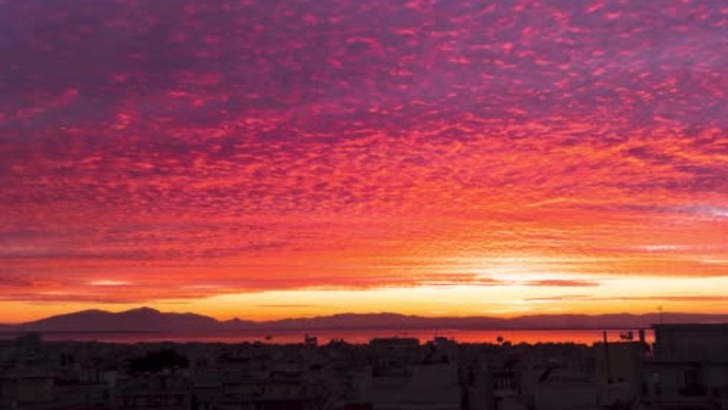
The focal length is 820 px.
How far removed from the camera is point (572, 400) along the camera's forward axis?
33.0 metres

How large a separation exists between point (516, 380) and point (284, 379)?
121 feet

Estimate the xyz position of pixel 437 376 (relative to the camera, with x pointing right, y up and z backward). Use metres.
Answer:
(3.11, -7.21, -34.47)

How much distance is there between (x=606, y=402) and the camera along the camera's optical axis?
33042 millimetres

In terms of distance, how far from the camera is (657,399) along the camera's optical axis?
1428 inches

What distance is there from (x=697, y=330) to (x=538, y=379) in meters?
10.2

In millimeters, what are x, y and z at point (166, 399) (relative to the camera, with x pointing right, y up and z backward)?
(-15452, -15228, -64269)

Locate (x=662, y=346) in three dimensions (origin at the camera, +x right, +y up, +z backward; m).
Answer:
(14.63, -6.91, -40.02)

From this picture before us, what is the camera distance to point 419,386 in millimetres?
34099

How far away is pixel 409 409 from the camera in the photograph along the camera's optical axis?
32.9 meters

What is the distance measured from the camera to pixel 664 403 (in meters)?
36.2

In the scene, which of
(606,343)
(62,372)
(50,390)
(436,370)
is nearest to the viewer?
(436,370)

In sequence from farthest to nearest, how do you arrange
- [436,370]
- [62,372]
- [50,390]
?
[62,372]
[50,390]
[436,370]

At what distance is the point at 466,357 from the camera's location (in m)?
77.4

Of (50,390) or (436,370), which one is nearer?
(436,370)

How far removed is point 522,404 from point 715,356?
11108 mm

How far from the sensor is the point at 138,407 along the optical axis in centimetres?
6362

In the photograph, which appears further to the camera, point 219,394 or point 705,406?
point 219,394

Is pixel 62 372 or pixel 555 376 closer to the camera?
pixel 555 376

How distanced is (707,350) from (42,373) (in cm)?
4550

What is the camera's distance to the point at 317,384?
240 feet

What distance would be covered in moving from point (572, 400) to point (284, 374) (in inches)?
1729

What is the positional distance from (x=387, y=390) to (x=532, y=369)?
253 inches
